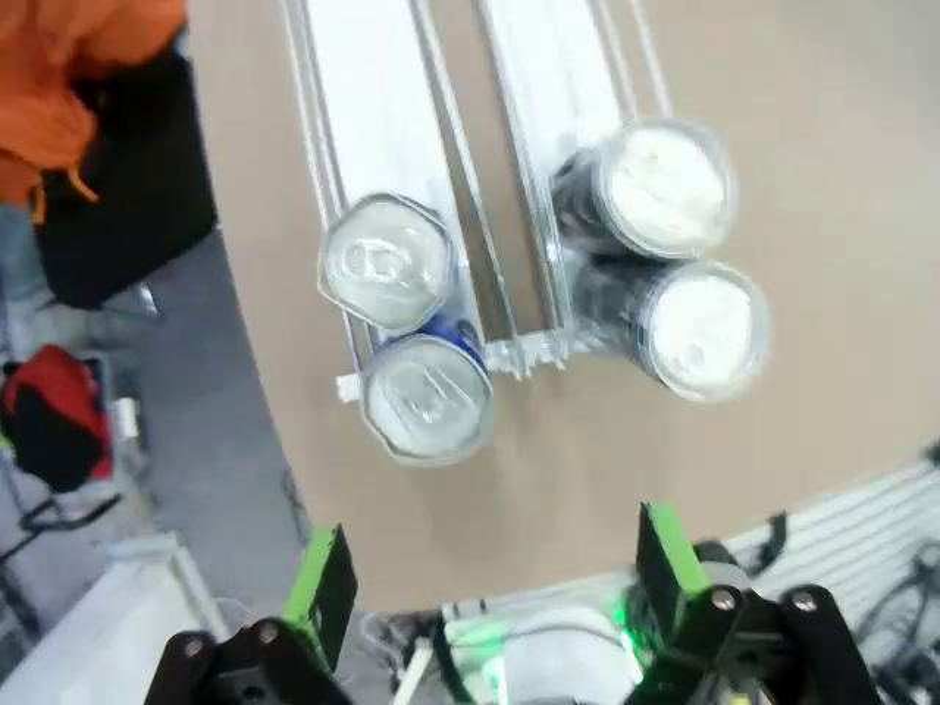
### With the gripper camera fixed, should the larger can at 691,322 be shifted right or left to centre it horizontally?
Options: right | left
left

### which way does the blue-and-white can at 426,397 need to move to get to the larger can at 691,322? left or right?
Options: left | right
right

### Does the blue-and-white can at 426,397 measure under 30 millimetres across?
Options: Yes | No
No

